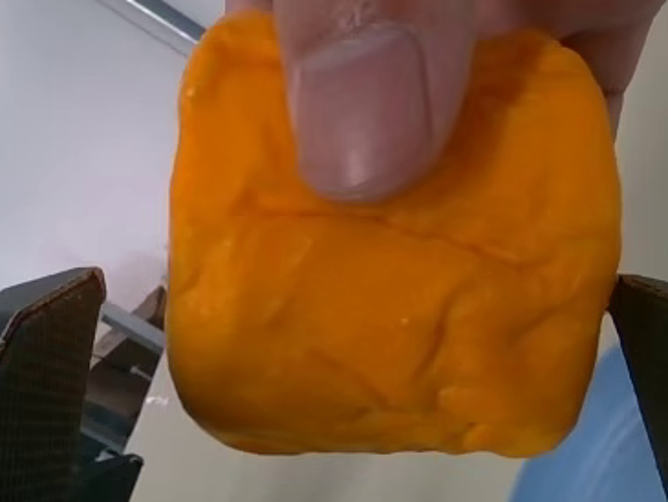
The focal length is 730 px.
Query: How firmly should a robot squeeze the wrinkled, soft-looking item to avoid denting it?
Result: Gently, with light pressure
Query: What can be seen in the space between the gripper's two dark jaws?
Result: A lumpy orange object
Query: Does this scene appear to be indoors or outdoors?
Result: Indoors
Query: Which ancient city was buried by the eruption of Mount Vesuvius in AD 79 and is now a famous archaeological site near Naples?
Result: The Roman city of Pompeii was buried by the eruption.
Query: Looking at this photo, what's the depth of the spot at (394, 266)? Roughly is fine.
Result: 9 centimeters.
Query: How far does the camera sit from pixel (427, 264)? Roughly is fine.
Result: 9 centimeters.
